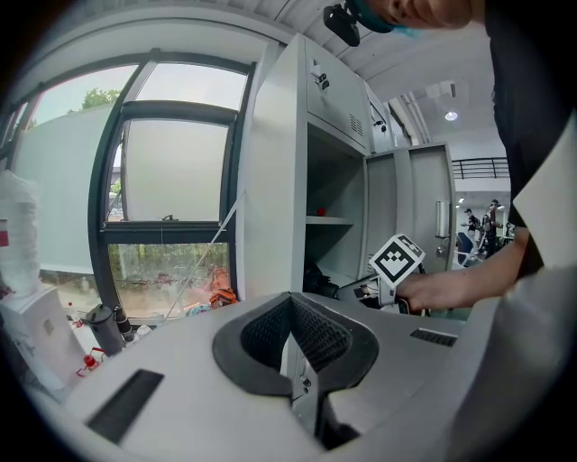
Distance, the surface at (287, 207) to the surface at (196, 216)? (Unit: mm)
about 831 millimetres
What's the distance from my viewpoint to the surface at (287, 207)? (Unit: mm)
about 280 millimetres
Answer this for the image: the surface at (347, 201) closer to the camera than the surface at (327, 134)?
no
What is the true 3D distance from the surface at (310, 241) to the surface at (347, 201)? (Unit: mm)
about 269 millimetres
